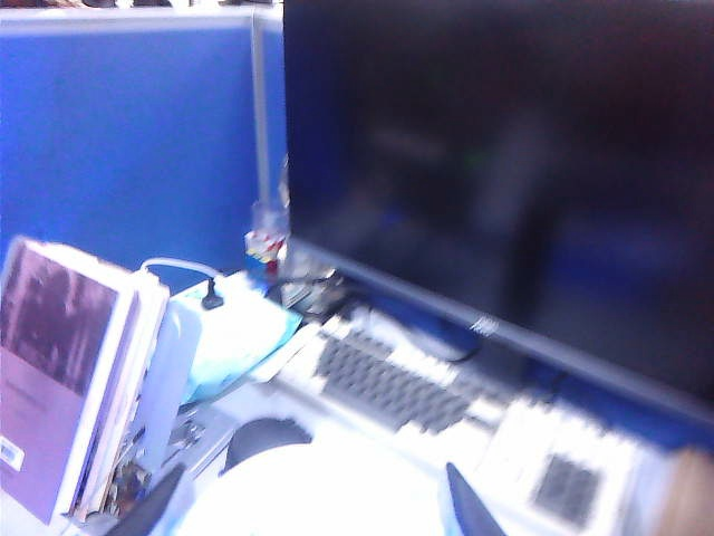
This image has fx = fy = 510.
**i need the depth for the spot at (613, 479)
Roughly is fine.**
560 millimeters.

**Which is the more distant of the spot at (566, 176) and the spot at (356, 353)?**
The spot at (356, 353).

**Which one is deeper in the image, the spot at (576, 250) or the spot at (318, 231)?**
The spot at (318, 231).

